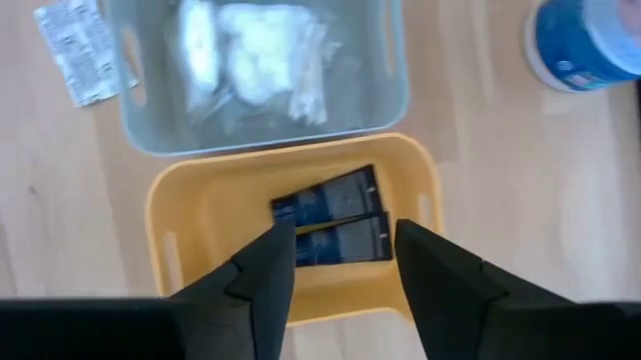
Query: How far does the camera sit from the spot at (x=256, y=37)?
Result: 9.4 inches.
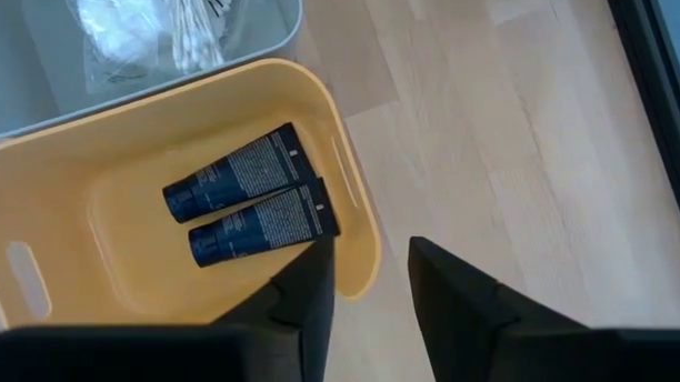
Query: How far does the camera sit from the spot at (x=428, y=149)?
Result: 11.2 inches.
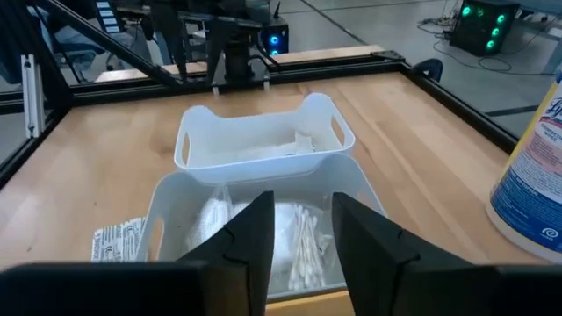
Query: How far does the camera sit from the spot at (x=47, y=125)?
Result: 20.4 inches.
